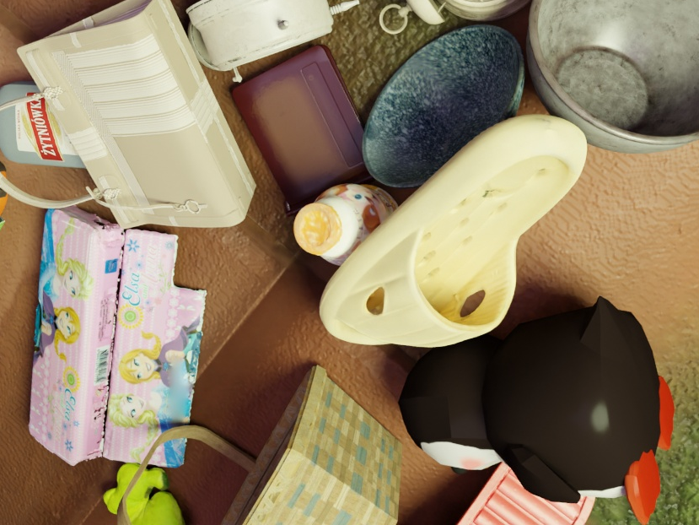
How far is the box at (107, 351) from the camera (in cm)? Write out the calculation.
Opposite edges: (94, 215), (70, 465)
True size ≈ 22.4 cm
Size in pixels = √((94 - 70)² + (465 - 215)²) = 251 px
Focal length ≈ 770 px
Depth = focal length · true size / size in pixels = 770 · 22.4 / 251 = 68.7 cm
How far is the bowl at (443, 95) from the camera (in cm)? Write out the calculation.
Opposite edges: (363, 160), (518, 43)
True size ≈ 14.0 cm
Size in pixels = √((518 - 363)² + (160 - 43)²) = 194 px
Depth = focal length · true size / size in pixels = 770 · 14.0 / 194 = 55.6 cm
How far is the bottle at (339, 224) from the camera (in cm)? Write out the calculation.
Opposite edges: (373, 185), (307, 252)
True size ≈ 7.1 cm
Size in pixels = √((373 - 307)² + (252 - 185)²) = 94 px
Depth = focal length · true size / size in pixels = 770 · 7.1 / 94 = 58.2 cm
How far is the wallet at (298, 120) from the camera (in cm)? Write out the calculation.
Opposite edges: (277, 64), (334, 185)
True size ≈ 10.8 cm
Size in pixels = √((334 - 277)² + (185 - 64)²) = 134 px
Depth = focal length · true size / size in pixels = 770 · 10.8 / 134 = 62.1 cm
